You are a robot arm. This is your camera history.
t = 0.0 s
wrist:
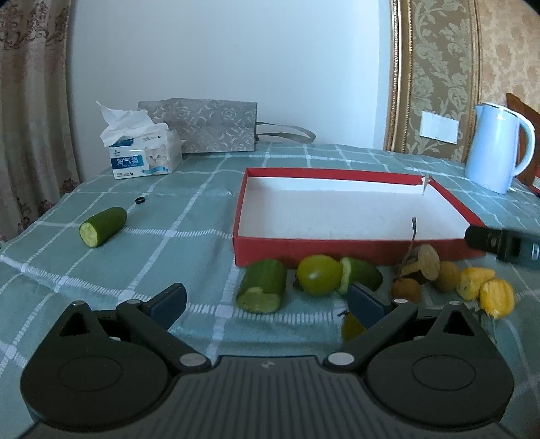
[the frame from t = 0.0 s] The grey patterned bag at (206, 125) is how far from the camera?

I'd say 0.535 m.

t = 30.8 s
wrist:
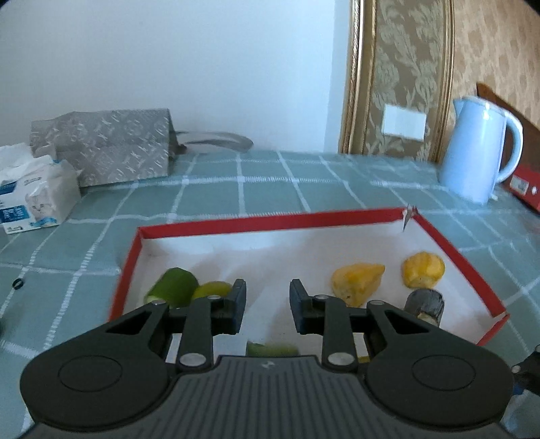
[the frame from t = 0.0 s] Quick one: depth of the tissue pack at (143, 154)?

0.422 m or so.

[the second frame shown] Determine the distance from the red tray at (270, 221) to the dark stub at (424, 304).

About 0.164 m, straight-line.

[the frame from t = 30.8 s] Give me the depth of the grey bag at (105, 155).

It's 0.354 m away.

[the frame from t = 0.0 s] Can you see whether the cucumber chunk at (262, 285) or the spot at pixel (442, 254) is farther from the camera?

Probably the spot at pixel (442, 254).

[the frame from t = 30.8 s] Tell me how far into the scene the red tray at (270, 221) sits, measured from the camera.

Roughly 0.254 m.

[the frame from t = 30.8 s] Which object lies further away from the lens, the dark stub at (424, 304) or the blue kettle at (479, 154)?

It's the blue kettle.

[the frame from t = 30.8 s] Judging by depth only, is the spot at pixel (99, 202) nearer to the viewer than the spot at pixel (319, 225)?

No

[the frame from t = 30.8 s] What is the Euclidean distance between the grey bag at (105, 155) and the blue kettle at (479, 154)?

About 0.747 m.

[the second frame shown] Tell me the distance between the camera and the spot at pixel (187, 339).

Around 0.070 m.

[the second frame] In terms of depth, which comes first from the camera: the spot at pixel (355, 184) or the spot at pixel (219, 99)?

The spot at pixel (355, 184), I think.

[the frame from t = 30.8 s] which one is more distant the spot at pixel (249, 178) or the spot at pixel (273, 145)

The spot at pixel (273, 145) is farther.

